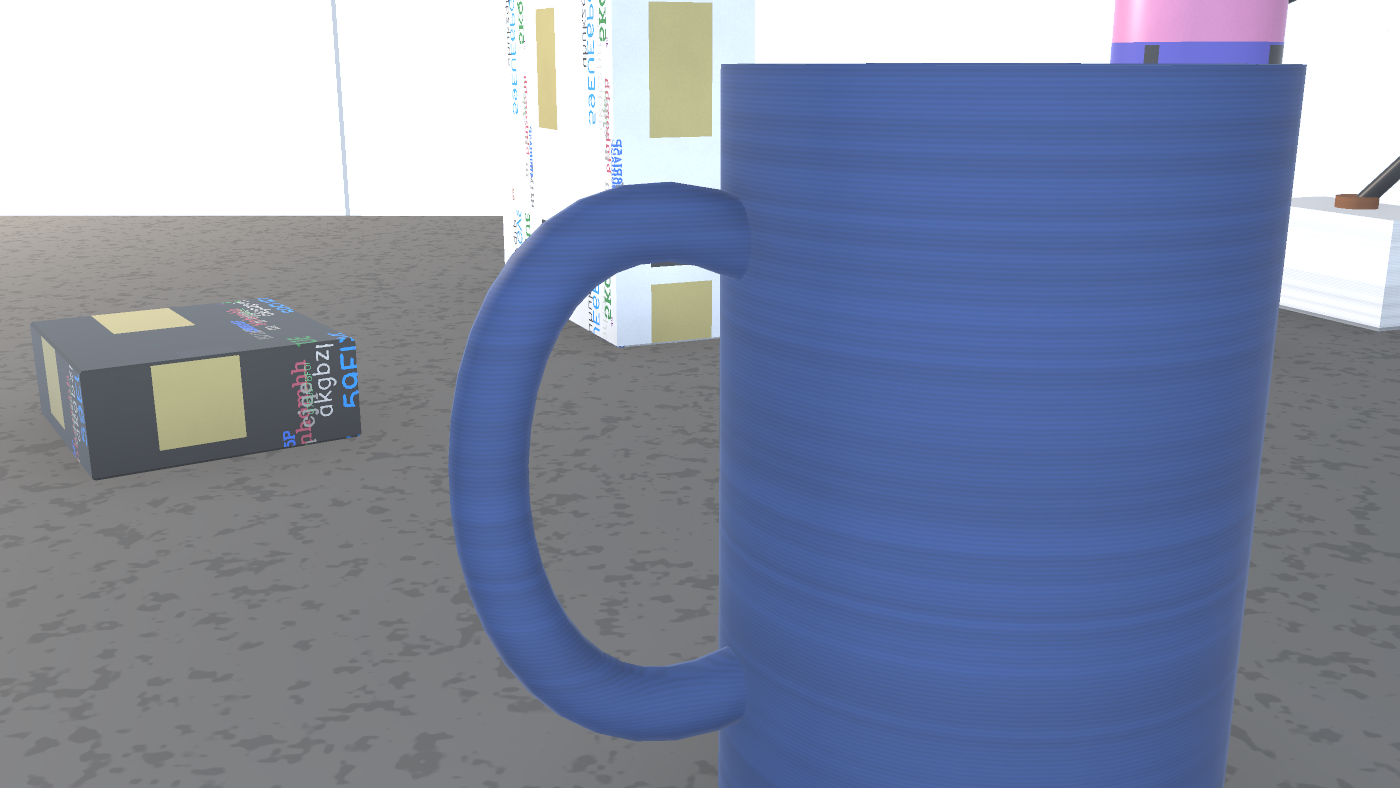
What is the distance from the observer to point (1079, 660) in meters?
0.148

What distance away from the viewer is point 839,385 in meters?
0.148

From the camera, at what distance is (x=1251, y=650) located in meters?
0.246

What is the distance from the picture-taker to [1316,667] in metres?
0.239

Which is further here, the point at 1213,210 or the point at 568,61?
the point at 568,61

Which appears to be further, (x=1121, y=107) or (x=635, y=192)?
(x=635, y=192)

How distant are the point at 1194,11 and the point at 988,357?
14.39 inches

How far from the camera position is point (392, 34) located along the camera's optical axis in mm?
3321

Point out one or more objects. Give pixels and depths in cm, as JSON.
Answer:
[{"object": "box", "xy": [193, 384], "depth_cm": 35.3}]

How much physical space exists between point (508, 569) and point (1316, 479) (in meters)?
0.267

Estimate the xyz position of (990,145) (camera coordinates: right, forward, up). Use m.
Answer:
(0.030, 0.134, 0.026)

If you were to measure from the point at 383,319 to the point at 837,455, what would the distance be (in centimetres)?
43.8

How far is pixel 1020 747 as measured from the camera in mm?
150

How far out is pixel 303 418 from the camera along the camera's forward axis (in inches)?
14.69

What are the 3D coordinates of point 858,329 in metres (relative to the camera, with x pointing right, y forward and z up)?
(0.018, 0.145, 0.007)

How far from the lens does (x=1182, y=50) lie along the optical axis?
45.5cm

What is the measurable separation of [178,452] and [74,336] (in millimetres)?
58

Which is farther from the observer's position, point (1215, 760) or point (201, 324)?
point (201, 324)
